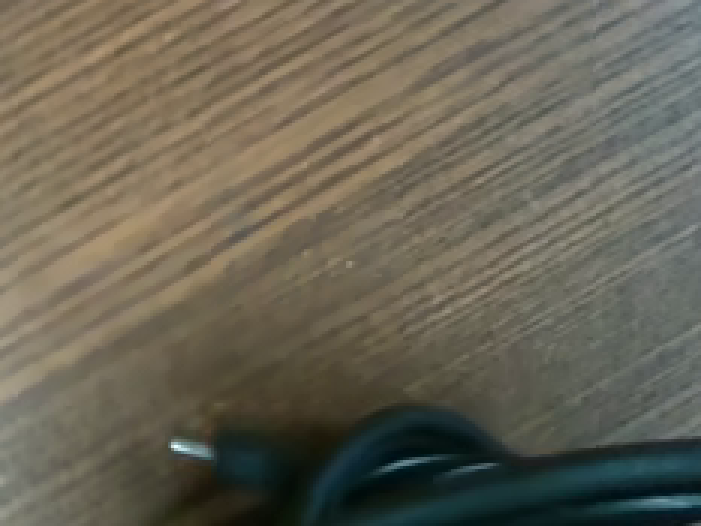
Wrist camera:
Q1. For this image, determine the depth of the point at (x=636, y=172). Use cm. Number only.
A1. 16.9

Q2. Tell me how far into the scene the point at (x=323, y=73) sits, measured from the camera. Use cm. Number only.
A2. 15.9

Q3. Judge whether the point at (x=221, y=485) lies more than 7 centimeters away from the camera.
A3. Yes.

